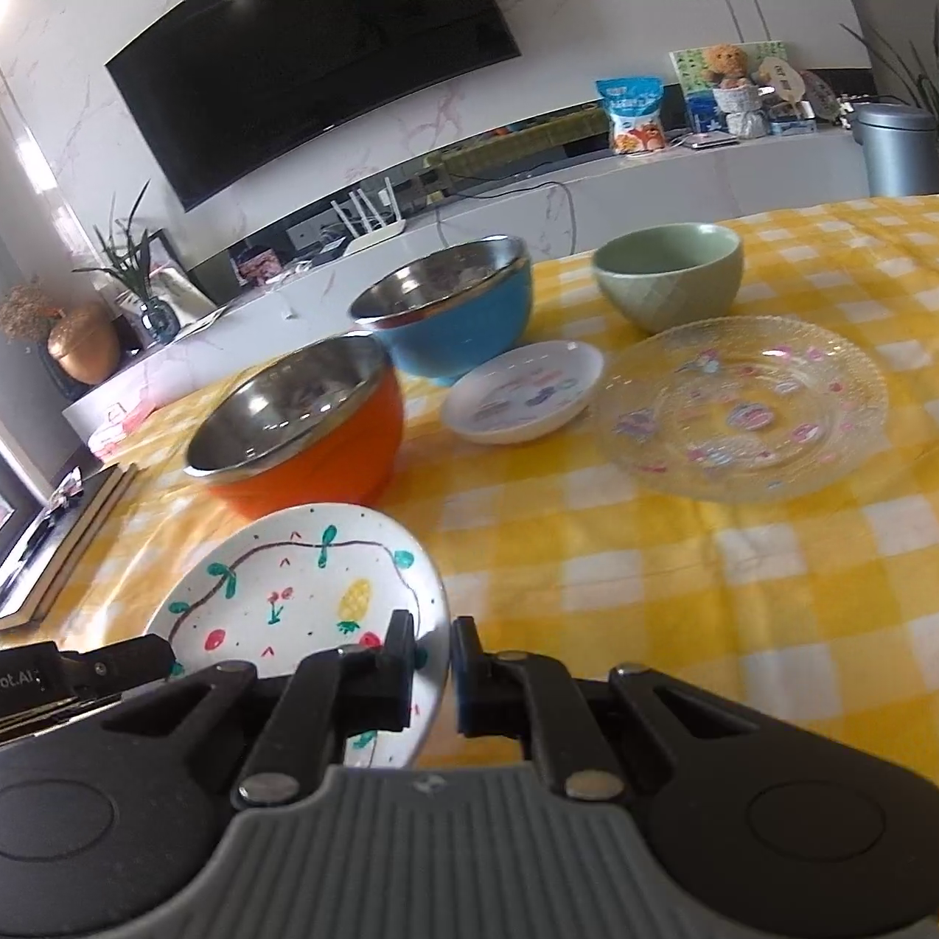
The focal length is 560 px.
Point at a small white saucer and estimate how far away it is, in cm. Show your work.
Location: (530, 391)
Edges: (446, 426), (603, 361)
Size in pixels = sqrt((603 - 446)^2 + (426 - 361)^2) = 170 px
True size ≈ 9.4 cm
Distance from the camera = focal length * true size / size in pixels = 560 * 9.4 / 170 = 31.0 cm
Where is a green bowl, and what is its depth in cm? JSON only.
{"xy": [677, 274], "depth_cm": 24.9}
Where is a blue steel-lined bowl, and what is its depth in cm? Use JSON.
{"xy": [456, 307], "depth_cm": 29.6}
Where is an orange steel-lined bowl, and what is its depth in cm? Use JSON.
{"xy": [313, 427], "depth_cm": 23.3}
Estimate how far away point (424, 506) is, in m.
0.275
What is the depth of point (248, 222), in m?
1.651
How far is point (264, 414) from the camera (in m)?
0.317
